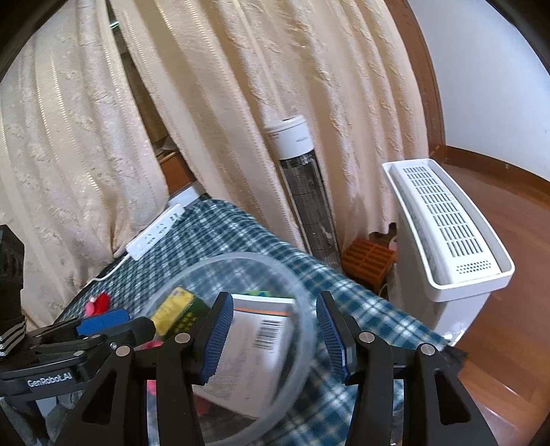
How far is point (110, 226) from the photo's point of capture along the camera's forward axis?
1.531 feet

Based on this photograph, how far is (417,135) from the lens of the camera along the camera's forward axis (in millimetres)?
894

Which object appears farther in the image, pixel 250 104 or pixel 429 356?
pixel 250 104

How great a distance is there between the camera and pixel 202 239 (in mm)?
391

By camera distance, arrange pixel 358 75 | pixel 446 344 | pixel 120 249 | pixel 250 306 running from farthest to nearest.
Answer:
pixel 358 75 → pixel 120 249 → pixel 250 306 → pixel 446 344

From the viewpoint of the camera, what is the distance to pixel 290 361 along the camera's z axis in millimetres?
135

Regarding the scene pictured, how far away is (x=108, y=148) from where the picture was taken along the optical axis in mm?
340

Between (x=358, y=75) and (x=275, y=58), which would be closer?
(x=275, y=58)

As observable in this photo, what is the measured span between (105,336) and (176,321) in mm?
99

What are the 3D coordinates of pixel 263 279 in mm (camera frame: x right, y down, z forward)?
(-14, 66, 246)

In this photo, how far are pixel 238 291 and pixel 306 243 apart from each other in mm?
495

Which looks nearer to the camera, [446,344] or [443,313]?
[446,344]

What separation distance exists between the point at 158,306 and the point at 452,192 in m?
0.682

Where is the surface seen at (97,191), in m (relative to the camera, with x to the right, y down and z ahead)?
(-0.466, -0.095, 0.418)

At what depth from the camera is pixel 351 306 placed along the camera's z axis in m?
0.174

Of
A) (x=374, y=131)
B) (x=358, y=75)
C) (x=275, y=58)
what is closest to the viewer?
(x=275, y=58)

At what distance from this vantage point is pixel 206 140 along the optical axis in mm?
547

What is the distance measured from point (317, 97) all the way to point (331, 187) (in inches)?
14.18

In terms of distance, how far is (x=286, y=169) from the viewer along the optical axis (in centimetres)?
57.2

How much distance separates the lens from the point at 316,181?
2.046 feet

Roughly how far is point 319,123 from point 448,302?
67.7 cm

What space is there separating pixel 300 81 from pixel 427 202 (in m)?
0.559

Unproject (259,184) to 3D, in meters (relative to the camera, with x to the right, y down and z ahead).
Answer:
(-0.041, -0.102, 0.553)
